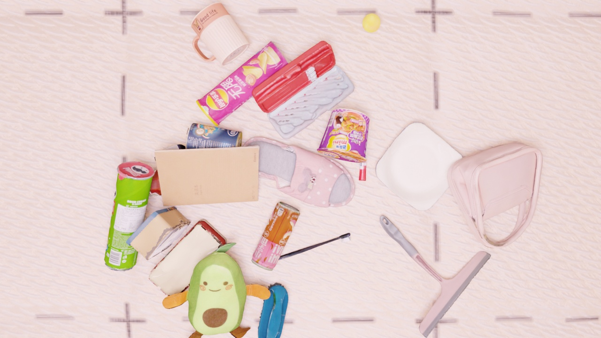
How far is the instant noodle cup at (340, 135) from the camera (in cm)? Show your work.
Opposite edges: (343, 108), (343, 160)
True size across the view ≈ 11.2 cm
Size in the image = 160 - 108 = 52 px
Focal length ≈ 430 px
Distance from the camera = focal length * true size / size in the image = 430 * 11.2 / 52 = 92.6 cm
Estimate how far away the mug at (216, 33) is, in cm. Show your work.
Opposite edges: (198, 12), (232, 60)
True size across the view ≈ 12.8 cm
Size in the image = sqrt((232 - 198)^2 + (60 - 12)^2) = 59 px
Distance from the camera = focal length * true size / size in the image = 430 * 12.8 / 59 = 93.3 cm
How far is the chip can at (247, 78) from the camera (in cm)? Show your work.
Opposite edges: (205, 115), (281, 53)
True size across the view ≈ 21.5 cm
Size in the image = sqrt((281 - 205)^2 + (115 - 53)^2) = 98 px
Distance from the camera = focal length * true size / size in the image = 430 * 21.5 / 98 = 94.3 cm
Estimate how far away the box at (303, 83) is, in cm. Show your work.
Opposite edges: (259, 106), (334, 54)
True size across the view ≈ 20.0 cm
Size in the image = sqrt((334 - 259)^2 + (106 - 54)^2) = 91 px
Distance from the camera = focal length * true size / size in the image = 430 * 20.0 / 91 = 94.5 cm
